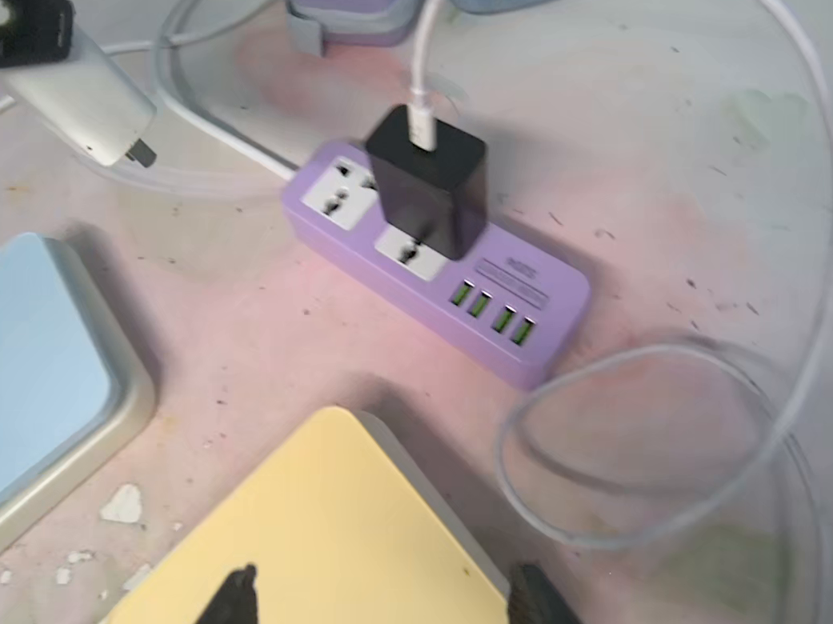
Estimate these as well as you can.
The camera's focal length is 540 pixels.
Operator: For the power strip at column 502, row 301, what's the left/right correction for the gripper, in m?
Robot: right: 0.057
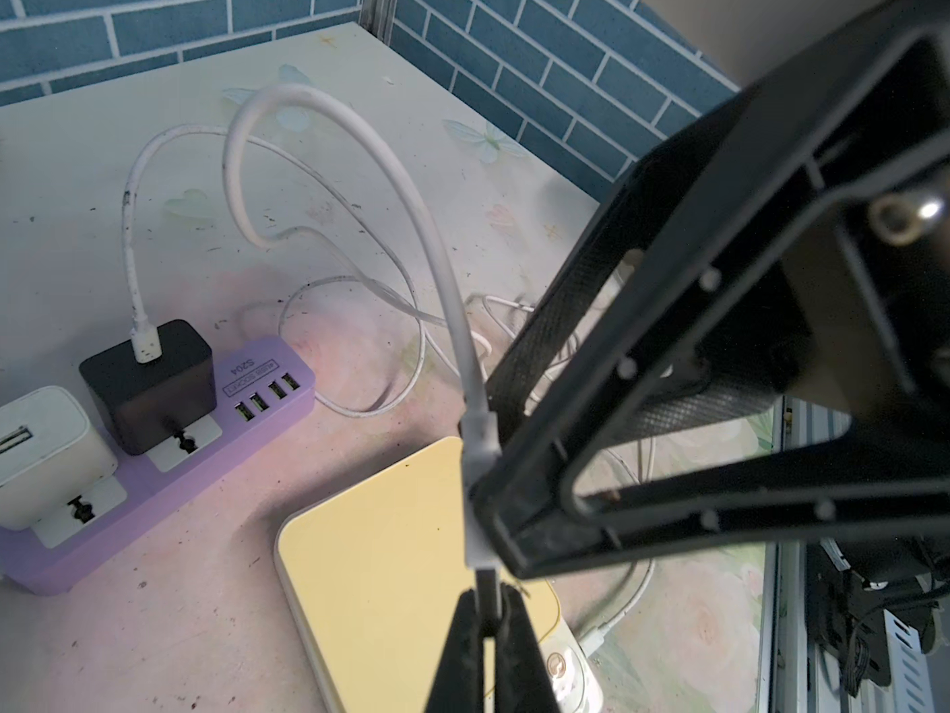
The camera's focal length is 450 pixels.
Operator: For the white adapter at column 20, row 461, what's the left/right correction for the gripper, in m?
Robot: left: 0.177
